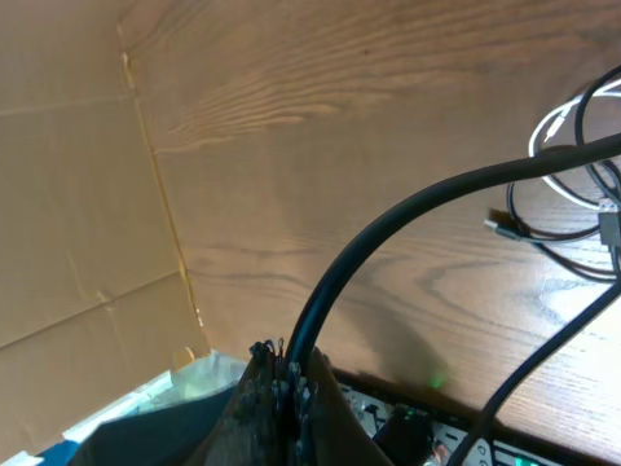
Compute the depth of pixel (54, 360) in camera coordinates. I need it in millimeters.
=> Around 755 millimeters
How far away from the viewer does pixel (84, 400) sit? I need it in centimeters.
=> Around 79.5 centimeters
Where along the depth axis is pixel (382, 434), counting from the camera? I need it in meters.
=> Around 0.544 meters
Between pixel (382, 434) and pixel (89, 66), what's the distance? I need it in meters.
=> Around 0.810 meters
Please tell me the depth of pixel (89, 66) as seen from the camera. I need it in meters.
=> Around 0.775 meters
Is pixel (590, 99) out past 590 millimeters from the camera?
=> No
